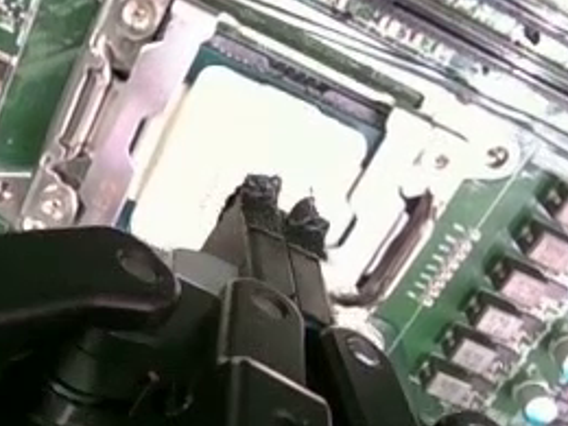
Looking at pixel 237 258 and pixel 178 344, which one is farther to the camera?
pixel 237 258

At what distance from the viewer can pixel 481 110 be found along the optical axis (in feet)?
0.620

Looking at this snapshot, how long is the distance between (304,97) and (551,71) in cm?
5.0

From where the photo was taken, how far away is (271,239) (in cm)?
14.5

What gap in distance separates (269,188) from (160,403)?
0.060 meters

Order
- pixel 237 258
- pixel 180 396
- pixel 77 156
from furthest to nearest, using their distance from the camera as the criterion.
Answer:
1. pixel 77 156
2. pixel 237 258
3. pixel 180 396

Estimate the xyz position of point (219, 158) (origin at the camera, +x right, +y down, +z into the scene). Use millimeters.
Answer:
(-14, -11, 182)

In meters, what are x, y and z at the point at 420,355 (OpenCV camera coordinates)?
(0.033, 0.035, 0.216)

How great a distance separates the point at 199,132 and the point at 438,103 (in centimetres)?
5.0

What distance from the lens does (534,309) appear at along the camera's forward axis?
21.1cm

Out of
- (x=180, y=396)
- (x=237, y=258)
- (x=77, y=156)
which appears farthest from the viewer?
(x=77, y=156)

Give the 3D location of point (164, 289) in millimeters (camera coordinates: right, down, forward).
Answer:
(-15, 10, 111)

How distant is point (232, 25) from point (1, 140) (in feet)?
0.188

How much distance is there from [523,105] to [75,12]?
94 millimetres

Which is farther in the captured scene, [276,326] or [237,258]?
[237,258]

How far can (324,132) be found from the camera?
0.181 metres

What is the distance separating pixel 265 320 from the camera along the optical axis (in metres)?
0.114

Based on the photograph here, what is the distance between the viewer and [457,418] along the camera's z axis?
12.1 centimetres

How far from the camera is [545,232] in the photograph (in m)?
0.197

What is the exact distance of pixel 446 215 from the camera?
20.1 cm

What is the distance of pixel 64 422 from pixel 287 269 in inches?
1.87

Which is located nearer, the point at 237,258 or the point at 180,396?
the point at 180,396

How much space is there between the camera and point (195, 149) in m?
0.182
